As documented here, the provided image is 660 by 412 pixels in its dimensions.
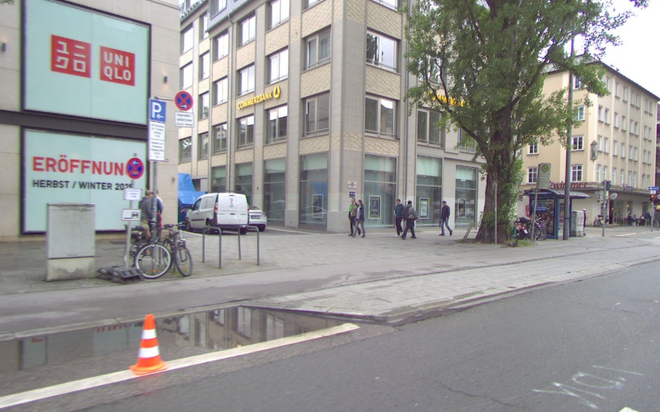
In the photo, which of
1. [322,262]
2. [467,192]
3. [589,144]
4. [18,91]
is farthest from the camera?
[589,144]

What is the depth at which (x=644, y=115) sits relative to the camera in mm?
51629

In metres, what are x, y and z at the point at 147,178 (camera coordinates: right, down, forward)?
(-6.67, -0.96, 16.00)

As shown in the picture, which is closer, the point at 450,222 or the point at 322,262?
the point at 322,262

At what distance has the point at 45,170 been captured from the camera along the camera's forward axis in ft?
46.0

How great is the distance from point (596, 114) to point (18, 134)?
4693 cm

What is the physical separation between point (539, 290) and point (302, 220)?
1745cm

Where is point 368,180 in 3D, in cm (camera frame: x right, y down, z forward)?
(212, -132, 2391)

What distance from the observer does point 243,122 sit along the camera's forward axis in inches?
1234

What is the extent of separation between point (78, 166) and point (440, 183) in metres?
20.0

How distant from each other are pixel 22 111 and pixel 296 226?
14194 millimetres

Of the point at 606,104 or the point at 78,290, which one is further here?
the point at 606,104

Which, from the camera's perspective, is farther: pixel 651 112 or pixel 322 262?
pixel 651 112

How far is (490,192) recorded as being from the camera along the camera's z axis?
1832 centimetres

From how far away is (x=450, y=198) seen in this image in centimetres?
2809

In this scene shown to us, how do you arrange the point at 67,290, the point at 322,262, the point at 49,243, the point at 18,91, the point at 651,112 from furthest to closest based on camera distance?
the point at 651,112 → the point at 18,91 → the point at 322,262 → the point at 49,243 → the point at 67,290

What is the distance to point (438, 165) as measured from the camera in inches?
1074

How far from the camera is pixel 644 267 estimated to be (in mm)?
11769

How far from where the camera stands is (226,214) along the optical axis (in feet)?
61.1

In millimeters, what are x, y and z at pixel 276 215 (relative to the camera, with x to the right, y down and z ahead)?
(-3407, 606, 27778)

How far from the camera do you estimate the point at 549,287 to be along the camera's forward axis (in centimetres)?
857

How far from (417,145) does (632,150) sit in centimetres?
3756

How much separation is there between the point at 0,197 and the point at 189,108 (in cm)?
829
